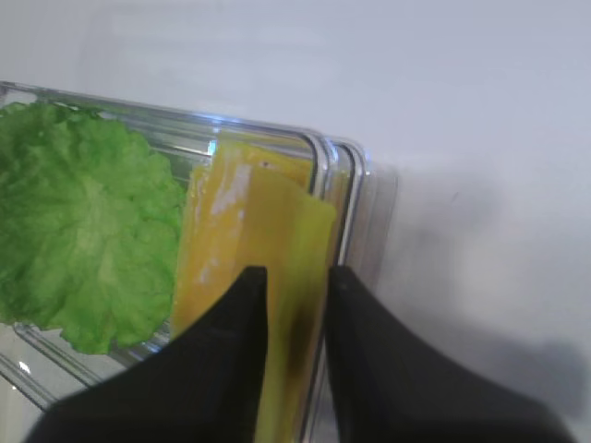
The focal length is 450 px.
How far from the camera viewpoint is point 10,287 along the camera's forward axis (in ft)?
0.762

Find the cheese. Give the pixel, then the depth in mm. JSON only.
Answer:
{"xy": [277, 250], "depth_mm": 134}

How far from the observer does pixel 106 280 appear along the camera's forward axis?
0.751 ft

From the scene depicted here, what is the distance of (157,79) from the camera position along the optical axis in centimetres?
26.0

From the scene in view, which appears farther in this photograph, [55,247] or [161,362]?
[55,247]

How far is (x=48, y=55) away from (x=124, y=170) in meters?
0.162

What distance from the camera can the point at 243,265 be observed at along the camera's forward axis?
0.515 ft

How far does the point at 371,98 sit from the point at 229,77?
0.081 meters

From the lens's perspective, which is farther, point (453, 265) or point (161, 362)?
point (453, 265)

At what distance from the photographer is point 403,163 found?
7.15 inches

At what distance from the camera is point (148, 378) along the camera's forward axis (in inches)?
2.53

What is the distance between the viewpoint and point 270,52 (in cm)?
21.7

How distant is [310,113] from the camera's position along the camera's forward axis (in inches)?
8.06

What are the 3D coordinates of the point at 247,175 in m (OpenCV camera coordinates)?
(-0.019, -0.012, 0.170)

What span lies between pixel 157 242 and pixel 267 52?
106mm

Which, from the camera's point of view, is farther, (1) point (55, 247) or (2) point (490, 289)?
(1) point (55, 247)

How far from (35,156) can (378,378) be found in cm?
22.3

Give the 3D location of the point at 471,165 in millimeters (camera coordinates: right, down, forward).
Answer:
(64, -15, 168)
